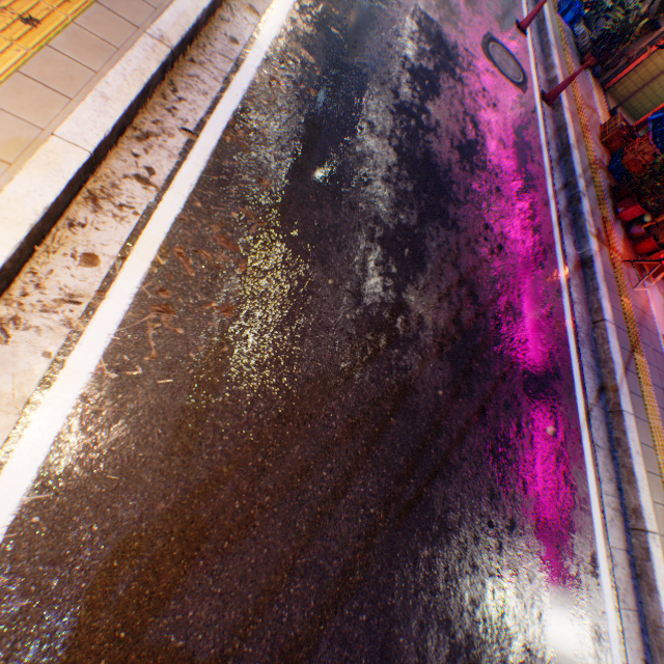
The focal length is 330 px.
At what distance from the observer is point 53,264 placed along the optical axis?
6.89 ft

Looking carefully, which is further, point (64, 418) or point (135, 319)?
point (135, 319)

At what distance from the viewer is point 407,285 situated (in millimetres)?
3543

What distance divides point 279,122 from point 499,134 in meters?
4.45

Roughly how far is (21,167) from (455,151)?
5039 mm

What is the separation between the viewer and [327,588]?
2236mm

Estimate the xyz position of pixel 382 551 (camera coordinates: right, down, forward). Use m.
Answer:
(0.38, 1.65, 2.49)

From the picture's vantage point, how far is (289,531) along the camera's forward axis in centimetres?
224

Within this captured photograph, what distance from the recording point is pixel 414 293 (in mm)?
3557

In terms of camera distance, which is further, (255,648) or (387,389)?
(387,389)

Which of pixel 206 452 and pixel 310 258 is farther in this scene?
pixel 310 258

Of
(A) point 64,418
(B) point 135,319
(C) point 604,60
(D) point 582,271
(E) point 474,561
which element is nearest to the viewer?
(A) point 64,418

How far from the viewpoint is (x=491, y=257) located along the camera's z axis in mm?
4465

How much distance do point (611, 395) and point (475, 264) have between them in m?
2.62

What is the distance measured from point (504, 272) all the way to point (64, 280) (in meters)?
4.72

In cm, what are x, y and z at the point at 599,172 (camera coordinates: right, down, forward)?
(566, -338, 704)

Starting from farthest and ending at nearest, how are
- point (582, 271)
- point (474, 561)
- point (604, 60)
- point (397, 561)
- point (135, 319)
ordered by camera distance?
point (604, 60)
point (582, 271)
point (474, 561)
point (397, 561)
point (135, 319)

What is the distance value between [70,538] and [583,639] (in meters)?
4.34

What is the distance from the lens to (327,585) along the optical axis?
2242mm

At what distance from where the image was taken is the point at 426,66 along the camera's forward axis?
5414mm

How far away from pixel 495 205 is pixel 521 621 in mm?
4933

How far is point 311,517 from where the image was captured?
234cm

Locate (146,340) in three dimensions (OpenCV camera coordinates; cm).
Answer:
(-124, 6, 222)
